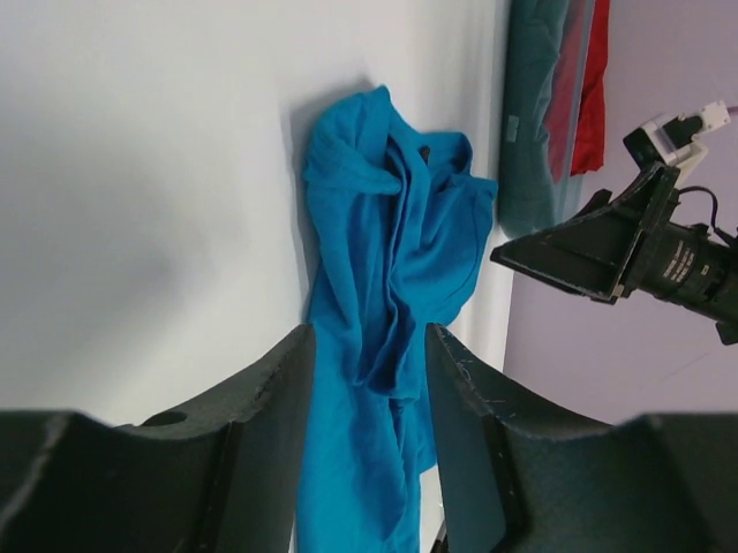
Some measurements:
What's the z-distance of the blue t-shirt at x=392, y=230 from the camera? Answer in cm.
About 23.2 centimeters
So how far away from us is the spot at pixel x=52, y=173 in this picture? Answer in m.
About 0.109 meters
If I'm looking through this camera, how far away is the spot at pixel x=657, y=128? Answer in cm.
About 34.7 centimeters
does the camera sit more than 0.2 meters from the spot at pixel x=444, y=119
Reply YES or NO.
YES
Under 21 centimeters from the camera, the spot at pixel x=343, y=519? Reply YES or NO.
NO
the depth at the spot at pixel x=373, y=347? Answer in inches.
About 9.8 inches
